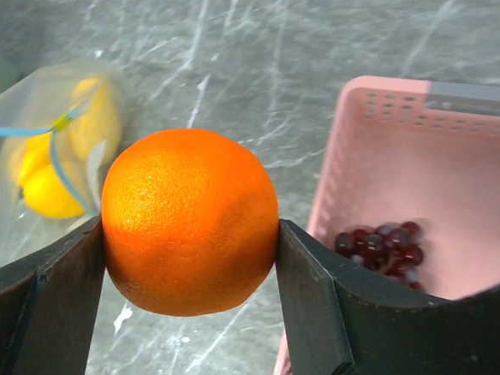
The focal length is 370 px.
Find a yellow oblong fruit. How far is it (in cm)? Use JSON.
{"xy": [49, 199], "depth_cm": 41.8}
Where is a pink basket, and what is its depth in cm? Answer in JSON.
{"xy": [445, 157], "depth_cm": 34.8}
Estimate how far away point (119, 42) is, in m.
0.52
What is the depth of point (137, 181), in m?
0.13
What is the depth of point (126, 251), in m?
0.12
